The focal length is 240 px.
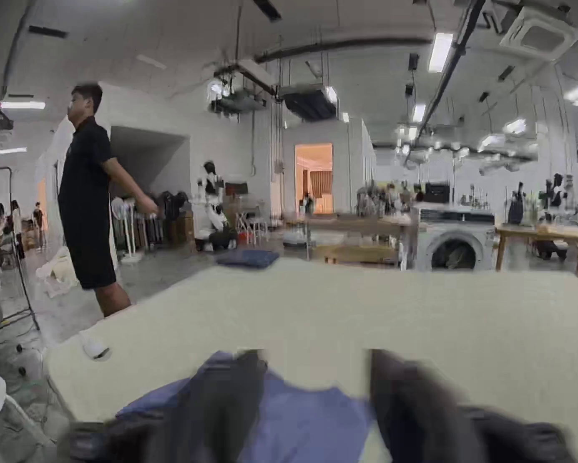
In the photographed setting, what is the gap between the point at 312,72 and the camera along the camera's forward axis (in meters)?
7.052

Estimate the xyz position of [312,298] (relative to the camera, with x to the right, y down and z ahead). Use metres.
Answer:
(0.079, 0.231, 0.793)

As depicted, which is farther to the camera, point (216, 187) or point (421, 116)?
point (421, 116)

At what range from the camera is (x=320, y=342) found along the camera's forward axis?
0.537 m

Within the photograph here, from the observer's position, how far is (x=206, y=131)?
521.9cm

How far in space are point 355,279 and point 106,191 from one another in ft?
4.618

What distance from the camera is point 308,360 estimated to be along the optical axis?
473 mm

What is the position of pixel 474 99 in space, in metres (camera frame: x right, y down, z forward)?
(7.157, -5.468, 6.539)

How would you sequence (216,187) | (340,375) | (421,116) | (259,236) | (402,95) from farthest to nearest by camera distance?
(402,95)
(421,116)
(259,236)
(216,187)
(340,375)

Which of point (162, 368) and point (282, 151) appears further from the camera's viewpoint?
point (282, 151)

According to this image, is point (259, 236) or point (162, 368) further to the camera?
point (259, 236)

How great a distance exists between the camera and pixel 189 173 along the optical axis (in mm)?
4892

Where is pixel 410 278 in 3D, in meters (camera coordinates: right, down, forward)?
(0.527, 0.202, 0.928)

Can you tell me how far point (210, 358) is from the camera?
0.443 metres

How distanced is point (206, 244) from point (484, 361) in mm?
3958

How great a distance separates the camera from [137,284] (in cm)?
261.0

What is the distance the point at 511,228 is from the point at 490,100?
9.439 metres

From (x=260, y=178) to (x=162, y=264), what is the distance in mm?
3883

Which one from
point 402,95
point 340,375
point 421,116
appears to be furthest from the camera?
point 402,95

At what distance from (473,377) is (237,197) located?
574.9 cm

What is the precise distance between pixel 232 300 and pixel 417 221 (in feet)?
4.420

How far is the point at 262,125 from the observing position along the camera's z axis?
6.303 m

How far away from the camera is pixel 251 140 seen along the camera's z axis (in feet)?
21.206
